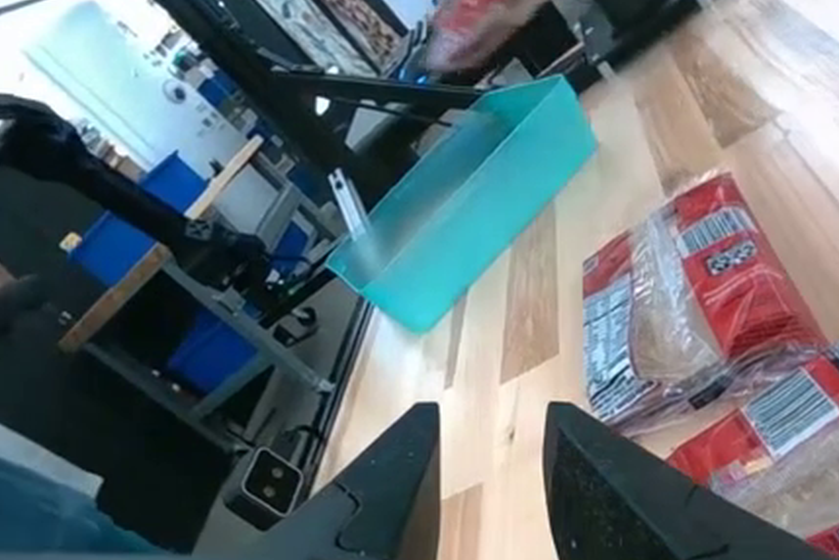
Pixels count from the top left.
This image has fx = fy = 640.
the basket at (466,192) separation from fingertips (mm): 433
